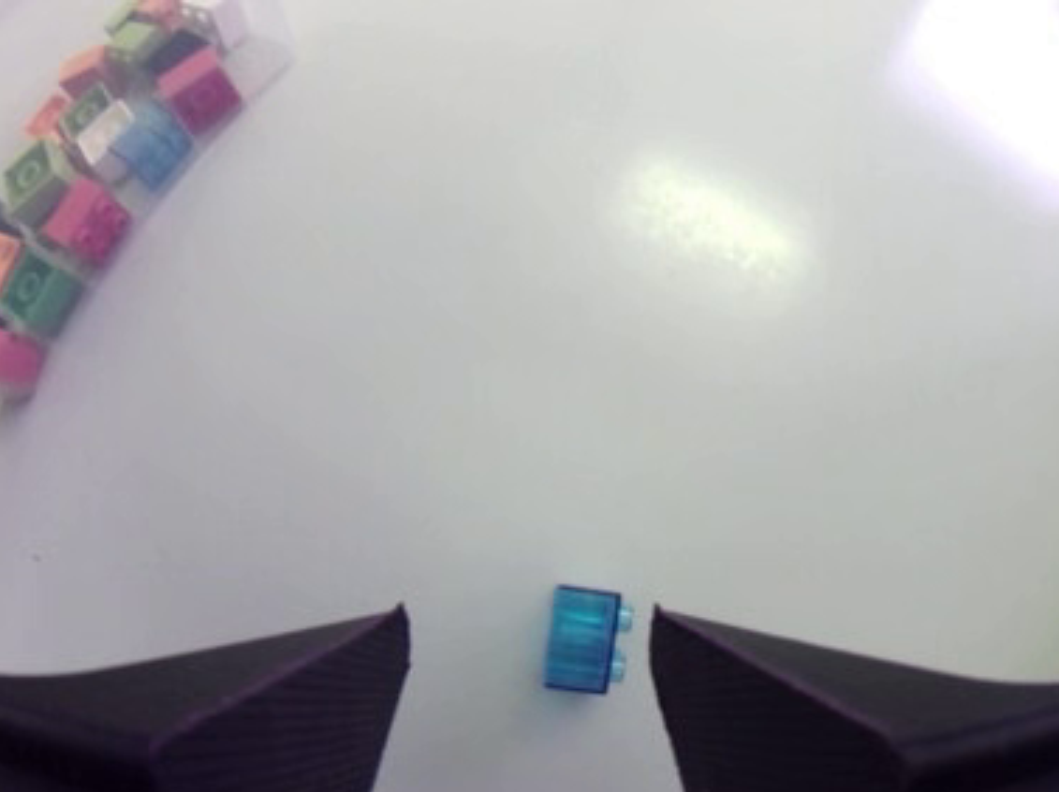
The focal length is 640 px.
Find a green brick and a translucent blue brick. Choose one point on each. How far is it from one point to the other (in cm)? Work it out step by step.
Green brick: at (43, 290), depth ≈ 21.4 cm
Translucent blue brick: at (594, 616), depth ≈ 18.5 cm
Offset across the image ≈ 26.2 cm
Depth offset = 21.4 − 18.5 = 2.9 cm
Total distance = √(offset across the image² + depth offset²) = √(26.2² + 2.9²) = 26.4 cm
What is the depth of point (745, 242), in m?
0.234
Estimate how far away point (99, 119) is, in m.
0.187
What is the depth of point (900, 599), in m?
0.208
